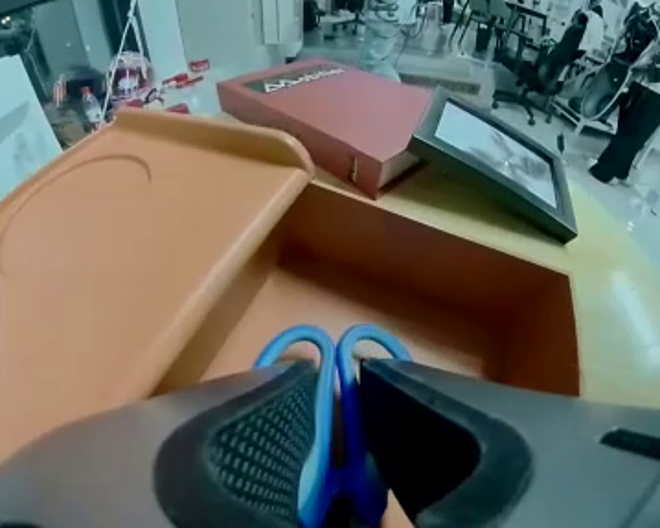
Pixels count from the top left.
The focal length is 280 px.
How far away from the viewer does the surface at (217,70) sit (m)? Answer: 1.26
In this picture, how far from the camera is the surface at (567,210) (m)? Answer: 0.19
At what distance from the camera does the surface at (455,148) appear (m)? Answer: 0.19
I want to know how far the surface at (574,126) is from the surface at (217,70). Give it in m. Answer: 3.20
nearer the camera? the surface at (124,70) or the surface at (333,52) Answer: surface at (124,70)
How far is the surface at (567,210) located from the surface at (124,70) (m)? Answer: 1.61
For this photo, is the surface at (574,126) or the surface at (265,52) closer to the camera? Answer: surface at (265,52)
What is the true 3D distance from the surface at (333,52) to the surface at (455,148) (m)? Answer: 2.68
